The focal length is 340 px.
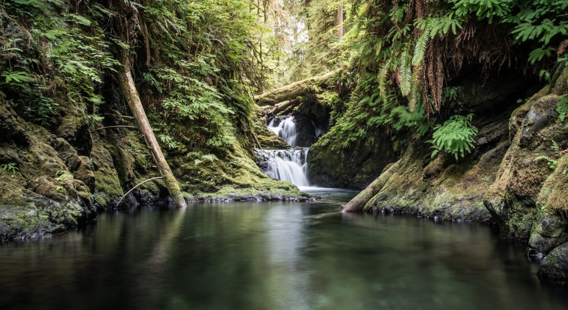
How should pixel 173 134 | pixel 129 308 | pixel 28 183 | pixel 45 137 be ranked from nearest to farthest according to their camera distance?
pixel 129 308 < pixel 28 183 < pixel 45 137 < pixel 173 134

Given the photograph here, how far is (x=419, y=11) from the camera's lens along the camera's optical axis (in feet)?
19.1

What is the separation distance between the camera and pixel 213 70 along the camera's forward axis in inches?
482

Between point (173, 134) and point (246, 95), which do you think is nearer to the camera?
point (173, 134)

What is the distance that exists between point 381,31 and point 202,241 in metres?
5.31

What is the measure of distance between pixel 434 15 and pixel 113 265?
6.03 m

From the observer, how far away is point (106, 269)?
361 cm

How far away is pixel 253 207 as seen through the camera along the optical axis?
8.96 meters

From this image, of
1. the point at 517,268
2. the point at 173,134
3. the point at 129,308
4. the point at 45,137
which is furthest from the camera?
the point at 173,134

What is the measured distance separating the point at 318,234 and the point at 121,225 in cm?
362

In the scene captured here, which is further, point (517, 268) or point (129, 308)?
point (517, 268)

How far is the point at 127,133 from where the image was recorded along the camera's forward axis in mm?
10195

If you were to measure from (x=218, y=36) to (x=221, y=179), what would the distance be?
5676 mm

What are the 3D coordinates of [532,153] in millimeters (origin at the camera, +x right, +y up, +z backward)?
(3188, 17, -4312)

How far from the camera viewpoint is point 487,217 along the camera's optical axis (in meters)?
5.94

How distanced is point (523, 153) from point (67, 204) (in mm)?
6796

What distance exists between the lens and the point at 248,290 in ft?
10.2

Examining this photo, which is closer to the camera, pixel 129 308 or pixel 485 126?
pixel 129 308

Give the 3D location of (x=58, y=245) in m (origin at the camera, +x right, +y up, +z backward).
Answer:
(-3.00, -1.20, -4.46)

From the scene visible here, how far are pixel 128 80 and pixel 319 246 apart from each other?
7.24 metres

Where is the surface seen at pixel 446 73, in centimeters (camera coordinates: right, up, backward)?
(341, 172, -707)

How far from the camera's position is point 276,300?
2.91m

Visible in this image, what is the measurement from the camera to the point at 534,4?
485 centimetres
